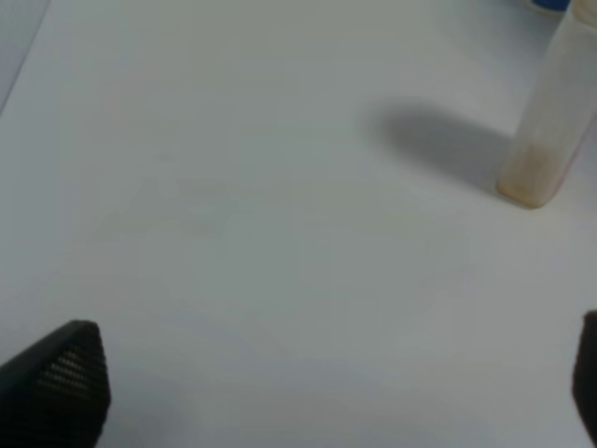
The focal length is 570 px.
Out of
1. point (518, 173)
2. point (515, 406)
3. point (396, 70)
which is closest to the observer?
point (515, 406)

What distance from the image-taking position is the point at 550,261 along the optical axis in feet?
1.174

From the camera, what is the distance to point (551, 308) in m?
0.336

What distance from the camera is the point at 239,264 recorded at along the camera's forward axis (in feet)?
1.183

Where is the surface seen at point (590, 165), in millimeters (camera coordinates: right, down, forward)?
(210, -40, 411)

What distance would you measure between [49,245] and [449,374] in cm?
26.1

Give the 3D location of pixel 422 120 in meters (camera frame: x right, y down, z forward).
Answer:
(0.097, -0.078, 0.444)

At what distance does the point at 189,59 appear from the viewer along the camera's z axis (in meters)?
0.498

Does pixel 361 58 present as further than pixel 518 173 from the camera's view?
Yes

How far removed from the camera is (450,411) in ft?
0.978

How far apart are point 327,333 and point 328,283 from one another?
34mm

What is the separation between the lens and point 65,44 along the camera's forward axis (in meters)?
0.513

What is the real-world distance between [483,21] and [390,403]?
384 millimetres

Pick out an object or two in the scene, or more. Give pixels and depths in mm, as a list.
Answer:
- bottle [548,121]: 350 mm

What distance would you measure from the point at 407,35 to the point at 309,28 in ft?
0.293

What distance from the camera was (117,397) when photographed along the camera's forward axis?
306mm

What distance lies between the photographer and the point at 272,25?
52.9cm
